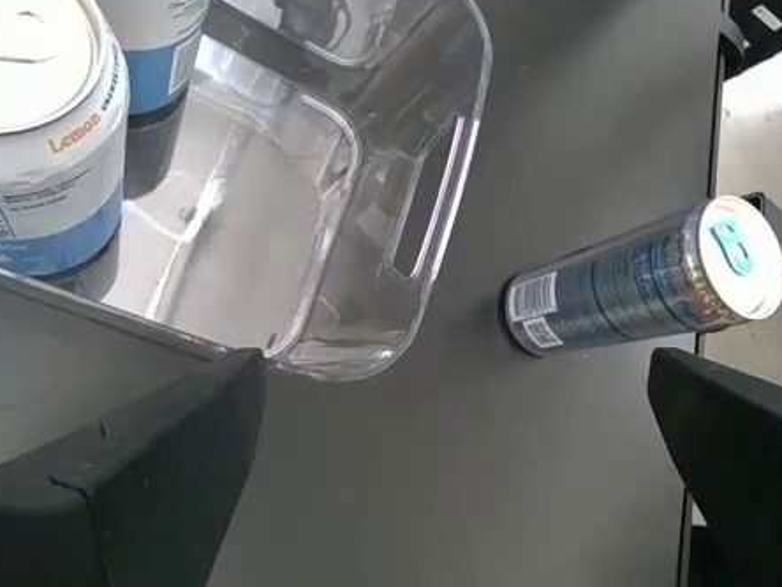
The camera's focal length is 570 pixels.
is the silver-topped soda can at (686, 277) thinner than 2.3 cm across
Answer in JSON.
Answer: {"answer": false}
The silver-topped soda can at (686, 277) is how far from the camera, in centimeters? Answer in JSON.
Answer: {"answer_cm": 22.6}
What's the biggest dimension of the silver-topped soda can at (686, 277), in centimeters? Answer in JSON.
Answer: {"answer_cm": 13.7}
